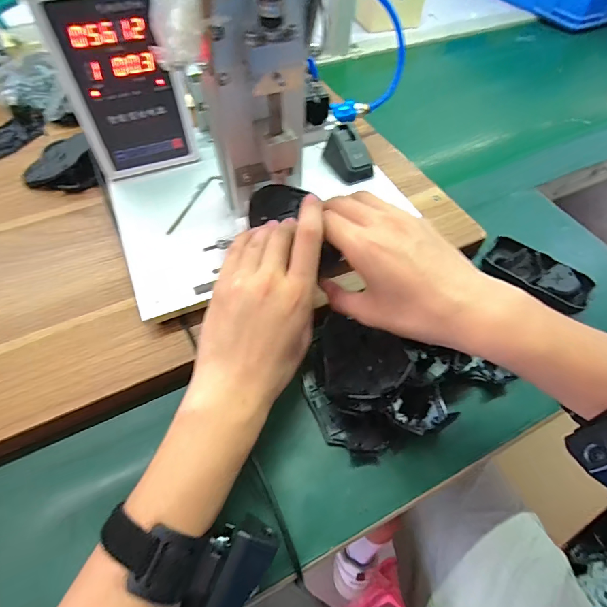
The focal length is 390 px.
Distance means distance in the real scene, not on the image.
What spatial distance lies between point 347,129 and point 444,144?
762 mm

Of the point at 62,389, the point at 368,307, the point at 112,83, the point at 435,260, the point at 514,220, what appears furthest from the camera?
the point at 514,220

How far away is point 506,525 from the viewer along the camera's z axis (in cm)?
42.1

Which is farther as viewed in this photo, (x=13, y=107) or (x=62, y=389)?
(x=13, y=107)

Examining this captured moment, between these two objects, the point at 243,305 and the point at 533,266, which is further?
the point at 533,266

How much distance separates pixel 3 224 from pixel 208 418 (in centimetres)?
37.8

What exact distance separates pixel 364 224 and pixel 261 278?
0.08 metres

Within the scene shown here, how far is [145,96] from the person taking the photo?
0.39 m

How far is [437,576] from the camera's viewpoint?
17.09 inches

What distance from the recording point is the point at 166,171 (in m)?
0.45

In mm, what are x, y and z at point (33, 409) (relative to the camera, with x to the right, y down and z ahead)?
(-226, 89, 323)

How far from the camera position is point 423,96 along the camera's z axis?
101.3cm

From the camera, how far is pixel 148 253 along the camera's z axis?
0.38 m

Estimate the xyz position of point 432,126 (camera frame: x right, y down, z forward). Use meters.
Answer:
(0.353, -0.485, 1.055)

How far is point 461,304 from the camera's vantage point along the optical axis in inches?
9.82

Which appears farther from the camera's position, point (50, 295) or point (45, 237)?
point (45, 237)

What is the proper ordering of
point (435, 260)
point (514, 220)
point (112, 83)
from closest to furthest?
point (435, 260), point (112, 83), point (514, 220)

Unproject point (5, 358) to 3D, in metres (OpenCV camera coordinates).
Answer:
(-0.266, 0.049, 0.344)

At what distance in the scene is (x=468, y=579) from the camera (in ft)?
1.34

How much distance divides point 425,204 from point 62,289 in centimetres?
41.1

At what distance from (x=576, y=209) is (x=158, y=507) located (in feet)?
4.03

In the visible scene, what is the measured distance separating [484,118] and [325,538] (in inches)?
43.24

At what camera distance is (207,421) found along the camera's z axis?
0.25m
